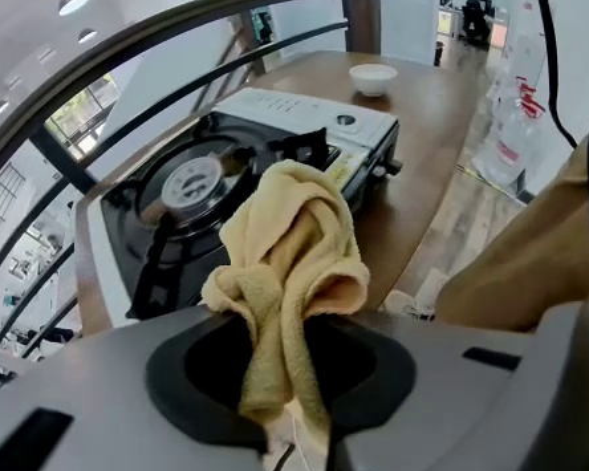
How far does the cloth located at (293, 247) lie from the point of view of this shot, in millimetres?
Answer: The camera is 100 millimetres from the cloth located at (293, 247).
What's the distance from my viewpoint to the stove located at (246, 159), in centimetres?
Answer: It's about 16.2 centimetres away.
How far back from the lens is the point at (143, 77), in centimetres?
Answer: 110.7 centimetres or so.
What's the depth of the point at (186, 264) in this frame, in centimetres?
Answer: I'd say 13.8 centimetres.
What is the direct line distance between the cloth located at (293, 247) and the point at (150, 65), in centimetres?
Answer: Looks like 213.4 centimetres.
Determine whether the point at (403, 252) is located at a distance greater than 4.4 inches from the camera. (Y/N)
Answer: Y.
